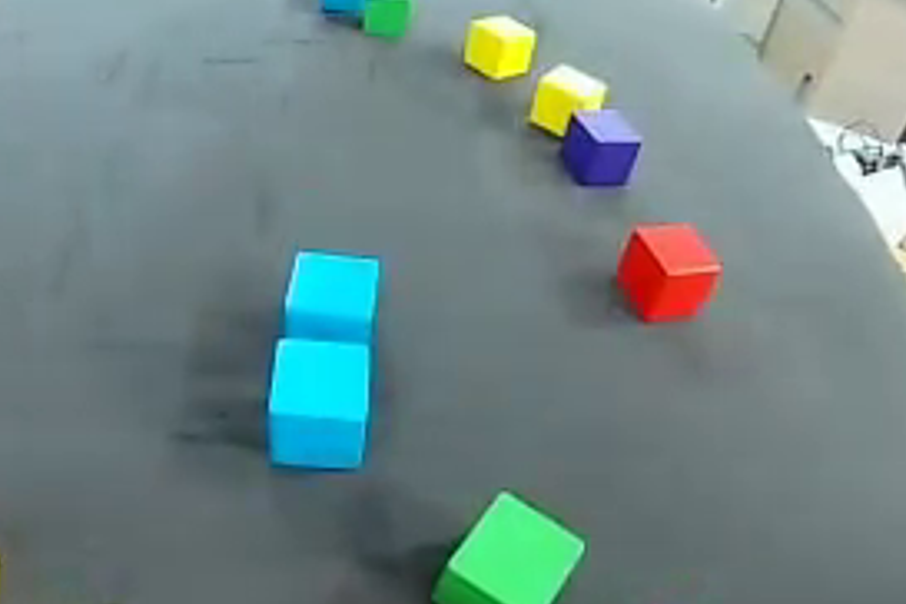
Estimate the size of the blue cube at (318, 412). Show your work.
Physical size ~ 4.0 cm
Endpoints: (315, 465), (323, 342)
Apparent size = sqrt((323 - 315)**2 + (465 - 342)**2) = 123 px
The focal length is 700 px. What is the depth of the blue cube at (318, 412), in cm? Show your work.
Distance from the camera = focal length * physical size / apparent size = 700 * 4.0 / 123 = 22.8 cm
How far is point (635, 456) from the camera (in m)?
0.246
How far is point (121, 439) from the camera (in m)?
0.230
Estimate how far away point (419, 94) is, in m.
0.392
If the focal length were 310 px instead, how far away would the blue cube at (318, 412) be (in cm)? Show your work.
Distance from the camera = focal length * physical size / apparent size = 310 * 4.0 / 123 = 10.1 cm
